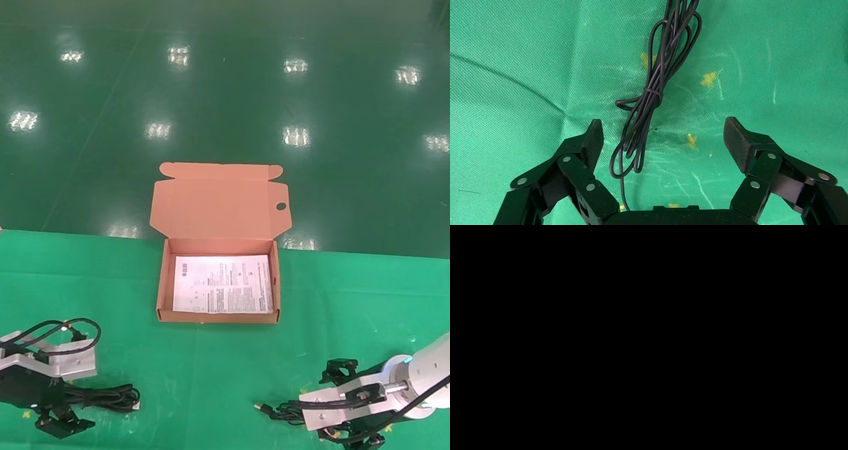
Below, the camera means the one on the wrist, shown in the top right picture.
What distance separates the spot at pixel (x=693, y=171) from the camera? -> 8.1 inches
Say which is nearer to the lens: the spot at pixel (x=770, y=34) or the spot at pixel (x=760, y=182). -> The spot at pixel (x=760, y=182)
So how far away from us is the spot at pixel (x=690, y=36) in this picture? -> 6.4 inches
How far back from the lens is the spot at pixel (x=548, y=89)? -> 6.3 inches
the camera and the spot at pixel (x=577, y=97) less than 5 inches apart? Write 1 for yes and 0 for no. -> 0
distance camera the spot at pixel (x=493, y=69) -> 5.9 inches
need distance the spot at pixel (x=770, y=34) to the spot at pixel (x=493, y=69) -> 8.8 inches
